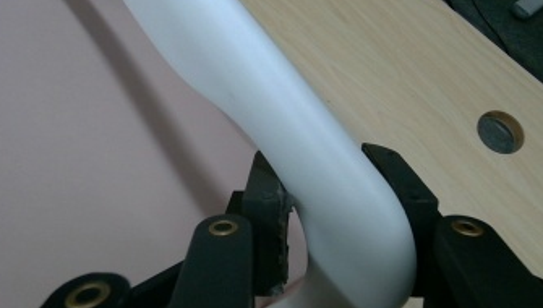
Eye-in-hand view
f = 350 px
Find the distance between pixel (435, 80) and the camera. [mm] Just the number.
=> 374
In three-dimensional space, how far apart are pixel (443, 154) and the white bend at (331, 200), in mm? Just the number.
=> 312
Is the white bend at (331, 200) in front of pixel (470, 49), as seen from the camera? (Y/N)
=> Y
What's the z-distance of pixel (232, 240) from the camera, in mm? Just the number.
=> 68
How far back from the lens is pixel (443, 154), in mm? Just the number.
=> 344
How far does the camera sit from pixel (485, 182), in mm? Just the number.
=> 332
Find the real distance, not the image one, between pixel (485, 182) and pixel (435, 80). [mm] Just the number.
=> 120
How far does pixel (211, 279) sit from pixel (470, 49), in mm? Just the number.
=> 430
